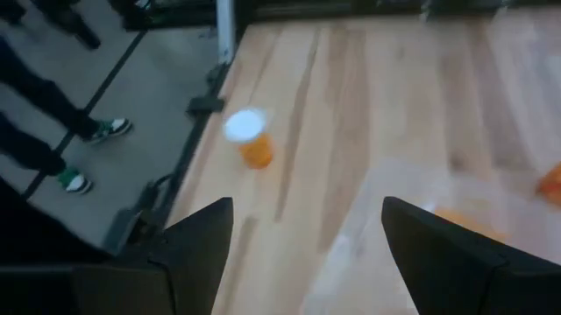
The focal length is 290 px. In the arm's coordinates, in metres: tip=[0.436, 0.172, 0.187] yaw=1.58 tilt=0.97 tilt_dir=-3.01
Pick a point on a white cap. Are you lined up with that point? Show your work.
White cap: at (246, 122)
Going straight down, the gripper lands at: (328, 294)
Gap right in the image: about -0.073 m
Gap up in the image: about 0.165 m
Image right, in the arm's axes = (cos(yaw), sin(yaw)) = (cos(1.58), sin(1.58)) = (-0.009, 1.000)
Image up, in the arm's axes = (-sin(yaw), cos(yaw)) = (-1.000, -0.009)
Move = gap right * image right + gap up * image up = -0.073 * (-0.009, 1.000) + 0.165 * (-1.000, -0.009) = (-0.164, -0.074) m
Target = tip + move = (0.436, 0.172) + (-0.164, -0.074) = (0.272, 0.098) m
Distance to move = sqrt((-0.164)^2 + (-0.074)^2) = 0.180 m
Lined up (within 0.02 m)? 0.180 >= 0.02, so no
